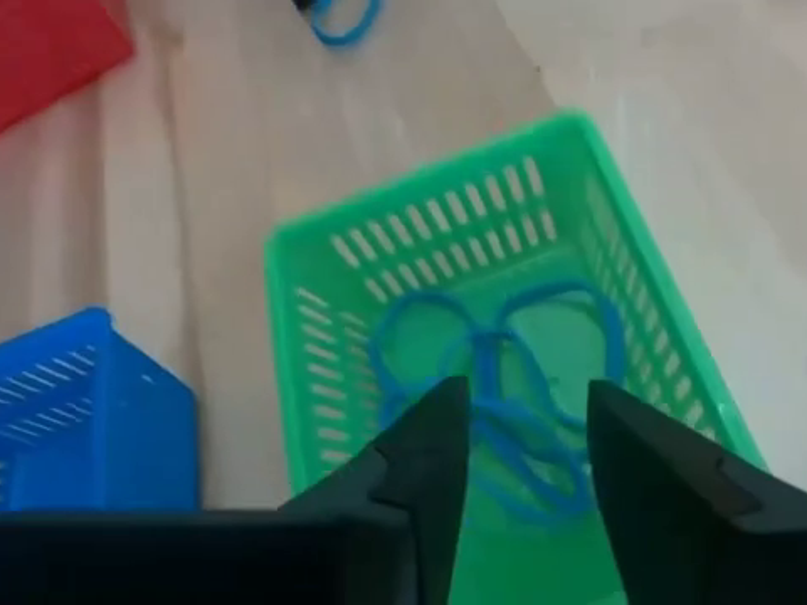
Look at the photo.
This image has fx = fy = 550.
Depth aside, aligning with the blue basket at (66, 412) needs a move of 0.181 metres to the left and 0.064 metres down.
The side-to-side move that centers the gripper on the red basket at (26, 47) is 0.268 metres to the left.
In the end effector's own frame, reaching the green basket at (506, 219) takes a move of 0.002 metres to the left, 0.015 metres up and 0.099 metres forward.
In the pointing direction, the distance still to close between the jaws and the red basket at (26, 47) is 0.239 metres.
